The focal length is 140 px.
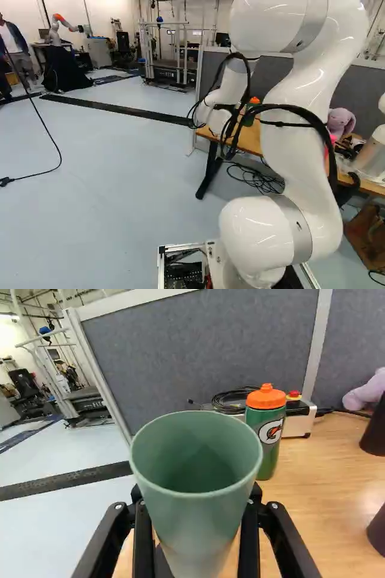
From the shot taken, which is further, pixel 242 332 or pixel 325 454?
pixel 242 332

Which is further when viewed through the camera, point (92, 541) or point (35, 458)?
point (35, 458)

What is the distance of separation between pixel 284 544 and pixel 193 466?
0.086 meters

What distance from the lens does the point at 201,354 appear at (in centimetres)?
53.7

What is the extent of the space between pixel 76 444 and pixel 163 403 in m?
2.324

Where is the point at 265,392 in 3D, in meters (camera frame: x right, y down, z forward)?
(0.122, -0.084, 0.257)

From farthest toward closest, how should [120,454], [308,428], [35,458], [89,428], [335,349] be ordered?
[89,428]
[35,458]
[120,454]
[335,349]
[308,428]

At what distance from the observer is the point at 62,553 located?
89.6cm

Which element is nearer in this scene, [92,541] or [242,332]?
[92,541]

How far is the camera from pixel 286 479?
1.100 feet

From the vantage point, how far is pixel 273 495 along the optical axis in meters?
0.309

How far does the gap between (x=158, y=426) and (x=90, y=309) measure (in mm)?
689

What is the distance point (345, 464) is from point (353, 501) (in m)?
0.112

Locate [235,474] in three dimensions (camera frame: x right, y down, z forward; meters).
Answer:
(0.031, 0.029, 0.115)

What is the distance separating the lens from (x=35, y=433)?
303.0 cm

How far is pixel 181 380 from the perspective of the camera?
1.949ft

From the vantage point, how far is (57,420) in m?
3.573

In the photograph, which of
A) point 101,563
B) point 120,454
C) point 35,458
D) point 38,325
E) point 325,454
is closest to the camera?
point 101,563

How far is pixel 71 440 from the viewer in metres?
2.364

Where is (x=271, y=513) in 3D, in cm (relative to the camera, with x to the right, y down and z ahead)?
(5.9, 6.0, 11.4)

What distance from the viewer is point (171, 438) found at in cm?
11.2

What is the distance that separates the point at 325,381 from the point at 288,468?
0.440m

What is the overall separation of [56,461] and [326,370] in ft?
9.060
